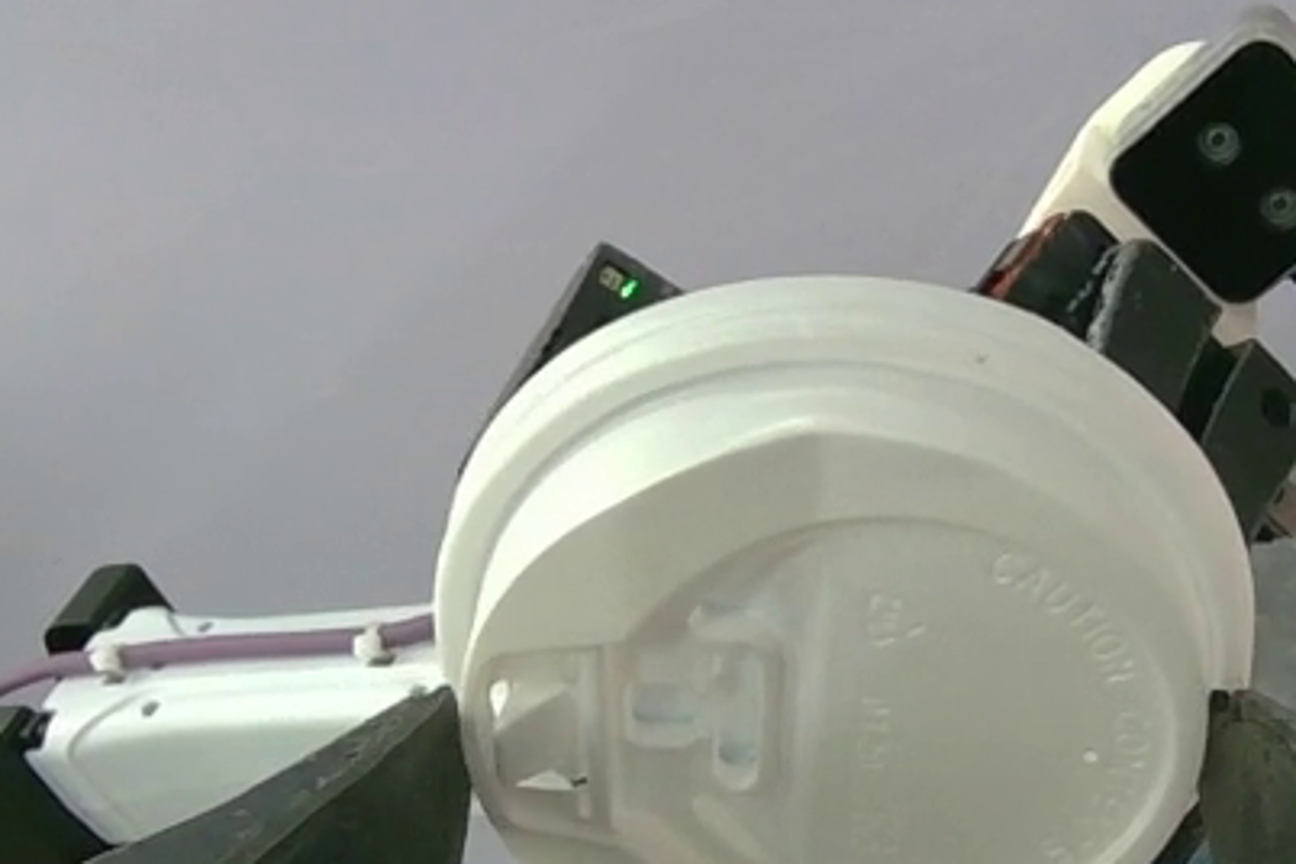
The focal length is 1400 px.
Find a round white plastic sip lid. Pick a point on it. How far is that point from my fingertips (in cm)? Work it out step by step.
Where the fingertips would meet: at (829, 719), depth ~ 15.0 cm
Round white plastic sip lid: at (846, 572), depth ~ 13.2 cm
Ahead = object depth - fingertip depth = 13.2 - 15.0 = -1.8 cm
Right of the fingertips ~ 0.2 cm
Down from the fingertips ~ -1.6 cm
Total distance = sqrt(ahead**2 + right**2 + down**2) = sqrt((-1.8)**2 + 0.2**2 + (-1.6)**2) = 2.4 cm
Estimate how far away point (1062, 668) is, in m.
0.14
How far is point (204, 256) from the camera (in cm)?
71.6
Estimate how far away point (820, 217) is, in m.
0.80
